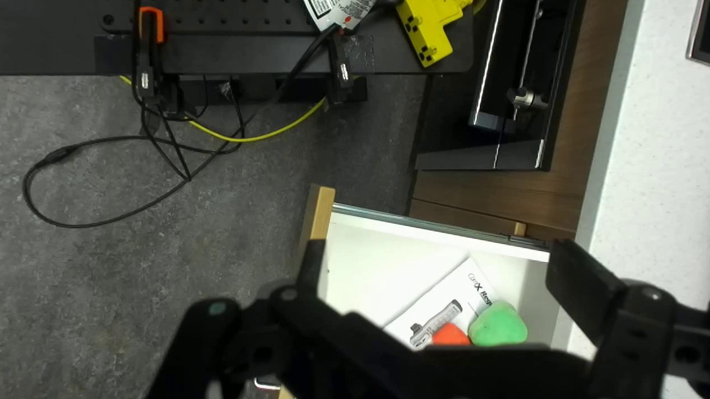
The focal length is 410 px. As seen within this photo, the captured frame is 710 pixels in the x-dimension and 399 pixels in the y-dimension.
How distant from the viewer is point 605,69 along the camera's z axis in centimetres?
55.1

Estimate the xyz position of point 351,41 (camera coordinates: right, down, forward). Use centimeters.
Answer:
(-0.4, -20.4, 53.1)

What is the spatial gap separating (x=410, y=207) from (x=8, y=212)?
1.15m

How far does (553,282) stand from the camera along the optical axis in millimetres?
156

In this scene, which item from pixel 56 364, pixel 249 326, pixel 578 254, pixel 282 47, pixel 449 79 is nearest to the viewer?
pixel 249 326

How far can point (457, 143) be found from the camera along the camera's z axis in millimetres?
935

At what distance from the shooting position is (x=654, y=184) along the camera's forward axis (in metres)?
0.51

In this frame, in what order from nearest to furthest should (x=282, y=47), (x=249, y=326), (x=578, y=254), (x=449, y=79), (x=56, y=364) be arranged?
(x=249, y=326)
(x=578, y=254)
(x=282, y=47)
(x=449, y=79)
(x=56, y=364)

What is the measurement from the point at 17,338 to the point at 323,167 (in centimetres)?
101.2

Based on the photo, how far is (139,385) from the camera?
124.6 centimetres

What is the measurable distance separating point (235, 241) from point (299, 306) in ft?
3.98

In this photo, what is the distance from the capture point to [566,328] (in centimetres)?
51.1

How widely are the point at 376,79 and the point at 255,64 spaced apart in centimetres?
82.9

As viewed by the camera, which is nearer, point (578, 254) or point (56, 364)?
point (578, 254)

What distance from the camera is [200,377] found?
8.5cm

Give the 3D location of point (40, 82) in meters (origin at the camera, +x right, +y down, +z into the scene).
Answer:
(-0.878, -0.328, 1.149)

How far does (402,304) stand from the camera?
61.4 centimetres

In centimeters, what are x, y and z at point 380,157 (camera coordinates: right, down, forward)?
(8.2, -13.4, 131.7)

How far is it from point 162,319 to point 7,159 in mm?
620

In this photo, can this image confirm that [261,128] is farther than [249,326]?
Yes

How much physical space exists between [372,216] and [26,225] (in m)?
1.14

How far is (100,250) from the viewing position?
1.21 metres

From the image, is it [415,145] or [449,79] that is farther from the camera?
[415,145]
